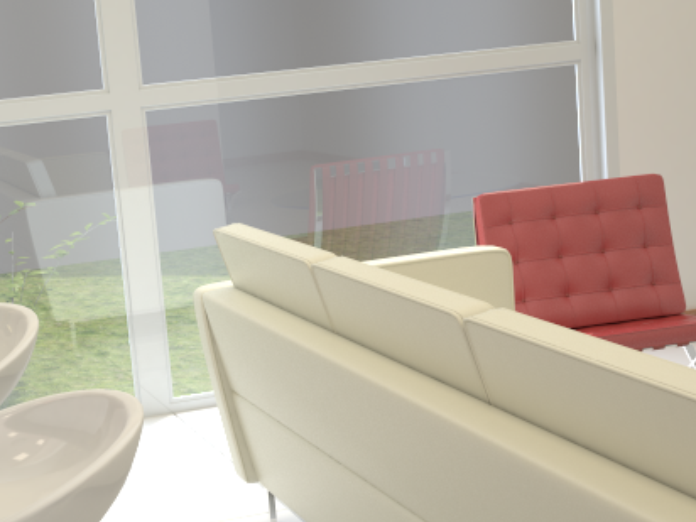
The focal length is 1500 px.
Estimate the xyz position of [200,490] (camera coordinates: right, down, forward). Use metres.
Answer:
(-0.48, 0.74, 4.80)

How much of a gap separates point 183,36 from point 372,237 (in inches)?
43.9

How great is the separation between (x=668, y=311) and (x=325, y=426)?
87.7 inches

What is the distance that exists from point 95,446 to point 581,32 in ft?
15.4

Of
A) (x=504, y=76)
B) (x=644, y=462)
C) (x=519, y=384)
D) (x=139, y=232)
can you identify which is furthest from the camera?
(x=504, y=76)

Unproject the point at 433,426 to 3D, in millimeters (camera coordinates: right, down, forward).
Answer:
(157, 308, 2805)

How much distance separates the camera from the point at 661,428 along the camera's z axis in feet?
7.24

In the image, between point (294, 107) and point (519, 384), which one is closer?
point (519, 384)

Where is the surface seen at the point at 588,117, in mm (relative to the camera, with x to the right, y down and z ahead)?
(985, -591, 6318)

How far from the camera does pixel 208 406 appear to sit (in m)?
5.85

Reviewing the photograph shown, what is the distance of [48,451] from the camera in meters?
1.98

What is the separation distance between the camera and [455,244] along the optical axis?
6.18 metres

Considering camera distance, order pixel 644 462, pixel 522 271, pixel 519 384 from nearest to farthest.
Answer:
pixel 644 462, pixel 519 384, pixel 522 271

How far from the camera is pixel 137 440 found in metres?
1.78

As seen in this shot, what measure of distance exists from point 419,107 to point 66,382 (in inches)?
70.0

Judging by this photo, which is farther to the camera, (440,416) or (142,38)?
(142,38)

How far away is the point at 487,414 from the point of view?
271cm

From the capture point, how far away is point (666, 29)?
634cm

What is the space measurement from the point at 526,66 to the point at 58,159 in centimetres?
196

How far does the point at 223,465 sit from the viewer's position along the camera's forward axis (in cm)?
506

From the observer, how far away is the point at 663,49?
635 centimetres

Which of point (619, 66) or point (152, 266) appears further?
point (619, 66)

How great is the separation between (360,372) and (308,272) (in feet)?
1.46
